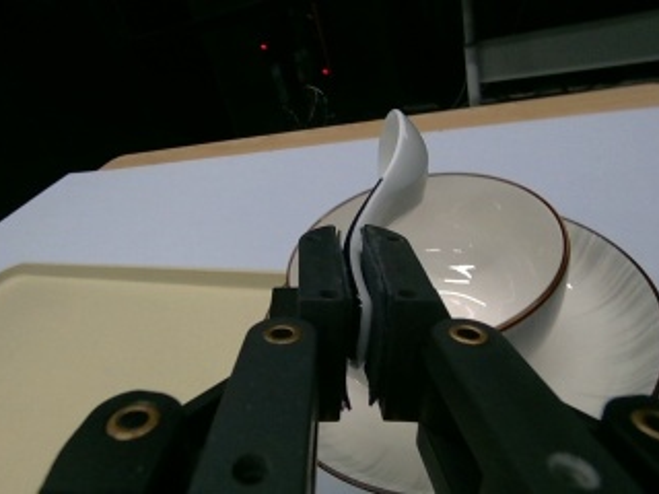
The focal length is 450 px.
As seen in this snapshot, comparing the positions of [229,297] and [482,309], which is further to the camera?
[229,297]

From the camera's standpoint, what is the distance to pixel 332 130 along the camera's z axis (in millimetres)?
577

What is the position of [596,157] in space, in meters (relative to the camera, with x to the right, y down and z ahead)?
(0.196, -0.066, 0.336)

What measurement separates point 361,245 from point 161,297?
27.3 centimetres

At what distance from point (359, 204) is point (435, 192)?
0.127ft

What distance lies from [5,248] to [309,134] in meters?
0.401

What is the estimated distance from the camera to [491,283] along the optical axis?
0.218 metres

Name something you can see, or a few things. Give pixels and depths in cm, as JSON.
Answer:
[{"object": "bowl", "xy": [495, 231], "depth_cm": 21.4}, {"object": "spoon", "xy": [400, 155], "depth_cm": 15.0}]

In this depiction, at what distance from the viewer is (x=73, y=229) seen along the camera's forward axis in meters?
0.505

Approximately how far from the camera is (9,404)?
0.964 feet

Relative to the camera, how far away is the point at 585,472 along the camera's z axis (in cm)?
4.8

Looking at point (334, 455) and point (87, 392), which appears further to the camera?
point (87, 392)

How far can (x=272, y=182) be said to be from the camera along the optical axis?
1.497ft

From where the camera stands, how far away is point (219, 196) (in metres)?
0.462

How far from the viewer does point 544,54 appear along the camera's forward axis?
57.32 inches

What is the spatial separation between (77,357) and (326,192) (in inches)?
9.43

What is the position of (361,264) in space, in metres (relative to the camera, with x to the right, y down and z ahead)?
(0.007, 0.004, 0.105)

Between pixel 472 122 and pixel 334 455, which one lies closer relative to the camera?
pixel 334 455
